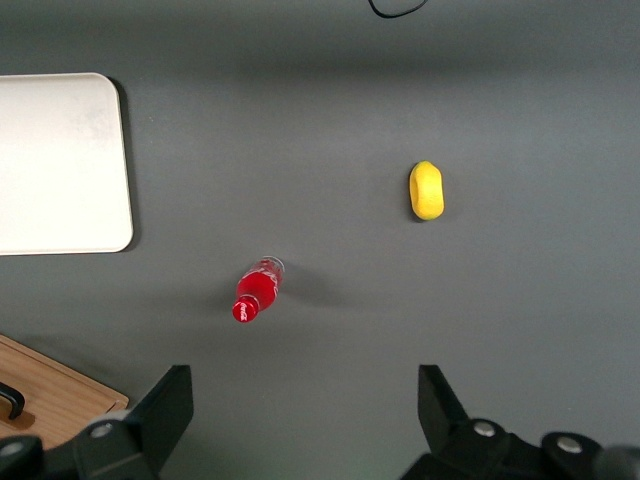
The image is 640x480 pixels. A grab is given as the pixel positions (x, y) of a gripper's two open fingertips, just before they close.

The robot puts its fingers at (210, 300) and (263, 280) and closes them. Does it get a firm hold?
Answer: No

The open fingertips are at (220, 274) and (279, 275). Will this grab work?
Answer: No

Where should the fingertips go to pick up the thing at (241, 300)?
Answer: [[218, 303], [278, 292]]

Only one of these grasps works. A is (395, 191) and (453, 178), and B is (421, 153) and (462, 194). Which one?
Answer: A

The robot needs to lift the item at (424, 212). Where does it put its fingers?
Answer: [[404, 172], [447, 211]]

